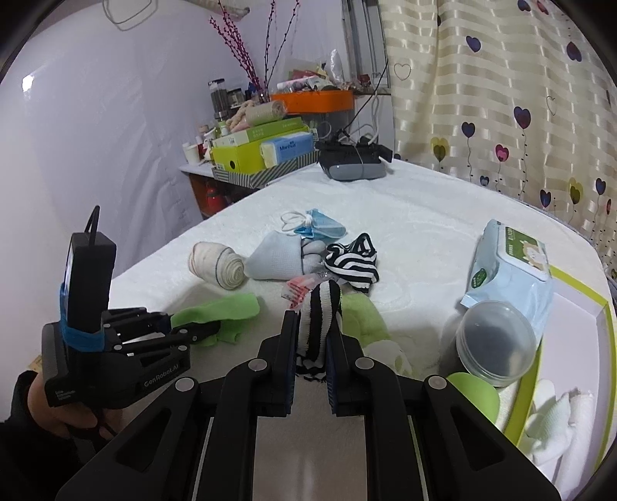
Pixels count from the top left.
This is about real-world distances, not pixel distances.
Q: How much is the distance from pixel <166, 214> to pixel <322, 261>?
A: From pixel <166, 214> to pixel <322, 261> it is 107.3cm.
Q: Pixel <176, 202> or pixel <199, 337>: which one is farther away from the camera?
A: Ranking pixel <176, 202> and pixel <199, 337> by depth, the farther comes out as pixel <176, 202>.
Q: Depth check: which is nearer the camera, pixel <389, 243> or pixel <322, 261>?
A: Between pixel <322, 261> and pixel <389, 243>, the nearer to the camera turns out to be pixel <322, 261>.
